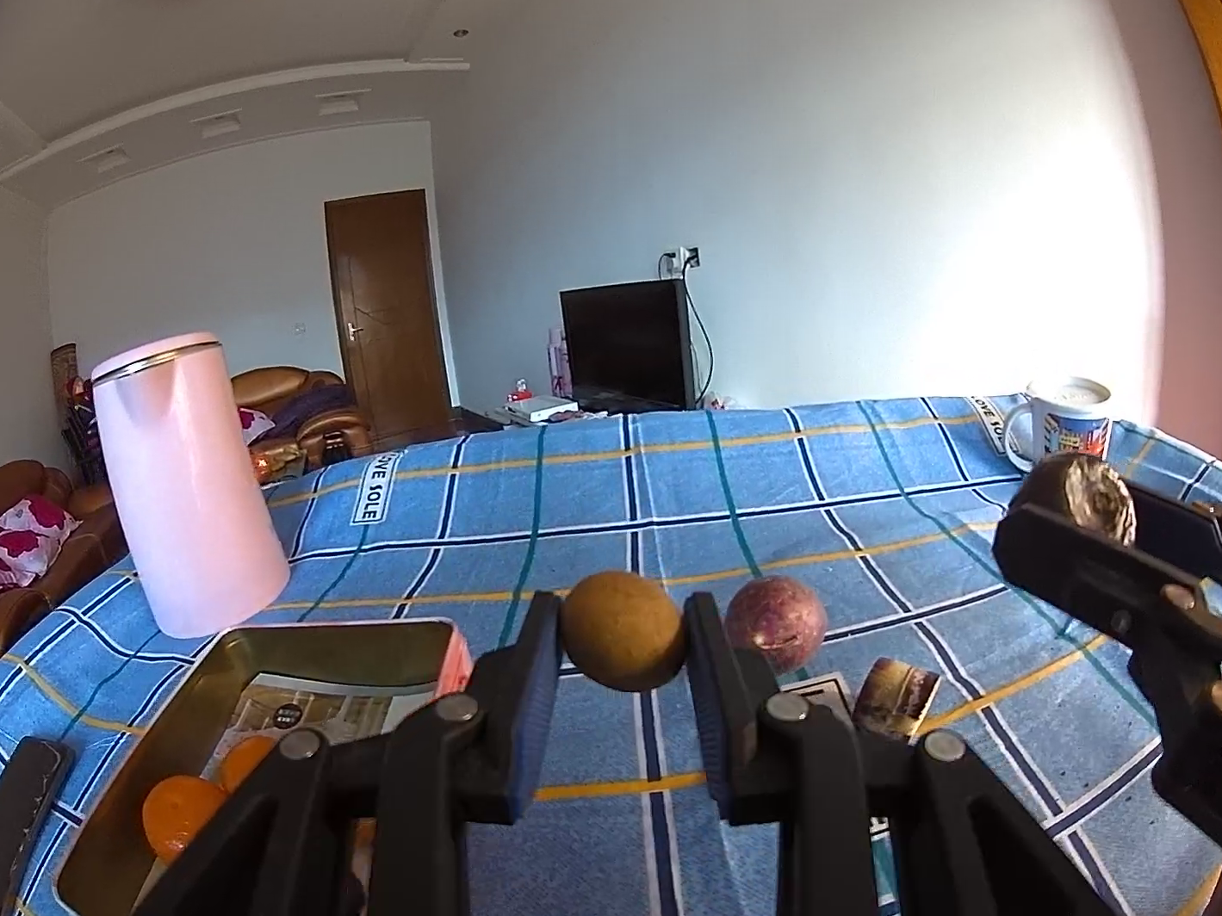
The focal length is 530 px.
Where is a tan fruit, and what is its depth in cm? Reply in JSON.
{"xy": [624, 631], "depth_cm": 10.4}
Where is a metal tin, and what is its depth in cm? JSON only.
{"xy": [336, 646], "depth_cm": 23.3}
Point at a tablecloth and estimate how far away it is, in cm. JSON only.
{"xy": [809, 480], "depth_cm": 42.7}
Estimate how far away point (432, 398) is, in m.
4.328
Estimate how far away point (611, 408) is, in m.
2.053
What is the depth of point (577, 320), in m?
2.113
